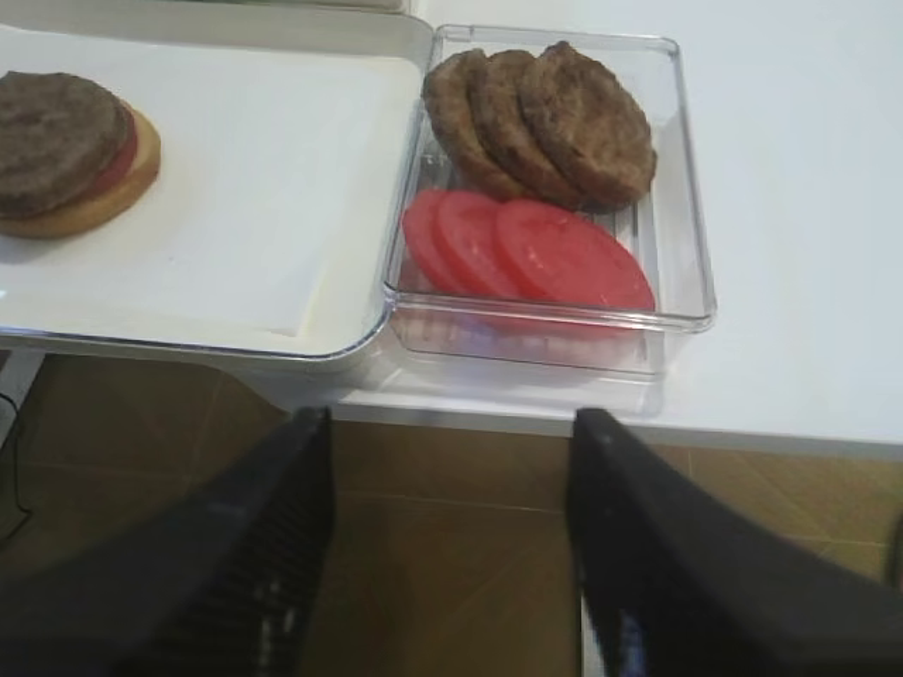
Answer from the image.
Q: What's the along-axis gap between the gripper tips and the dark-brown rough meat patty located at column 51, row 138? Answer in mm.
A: Approximately 239 mm.
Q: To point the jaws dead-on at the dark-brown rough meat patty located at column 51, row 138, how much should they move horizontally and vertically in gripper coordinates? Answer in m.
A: 0.192 m left / 0.025 m up.
